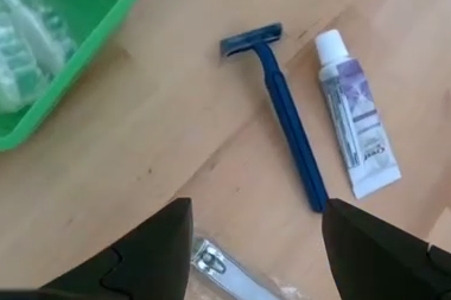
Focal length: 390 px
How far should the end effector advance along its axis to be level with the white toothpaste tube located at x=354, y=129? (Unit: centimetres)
12.6 centimetres.
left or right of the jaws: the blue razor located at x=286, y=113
Right.
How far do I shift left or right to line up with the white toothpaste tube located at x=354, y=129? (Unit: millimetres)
Right by 67 millimetres.
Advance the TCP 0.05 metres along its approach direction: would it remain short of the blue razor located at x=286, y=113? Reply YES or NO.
YES.
